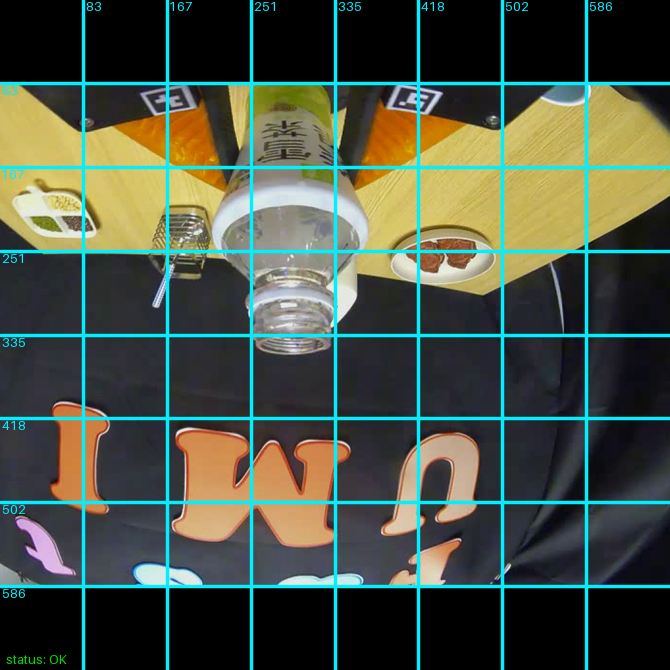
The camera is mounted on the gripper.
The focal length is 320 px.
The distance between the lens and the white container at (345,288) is 39.6 cm.
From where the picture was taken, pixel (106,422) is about 50.4 cm away.
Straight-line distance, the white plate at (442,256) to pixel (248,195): 52.3 cm.
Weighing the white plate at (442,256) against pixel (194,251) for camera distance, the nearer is pixel (194,251).
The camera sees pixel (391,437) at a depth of 69.4 cm.
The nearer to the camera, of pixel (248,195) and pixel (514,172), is pixel (248,195).
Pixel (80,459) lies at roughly 46.6 cm from the camera.
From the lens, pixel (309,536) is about 58.5 cm away.
